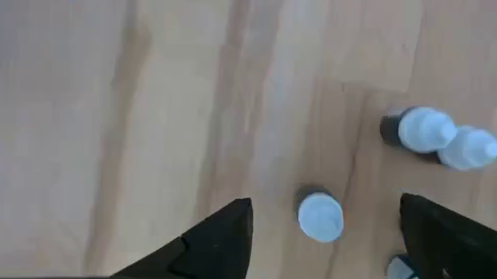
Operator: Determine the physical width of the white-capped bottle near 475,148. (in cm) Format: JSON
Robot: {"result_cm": 1.8}
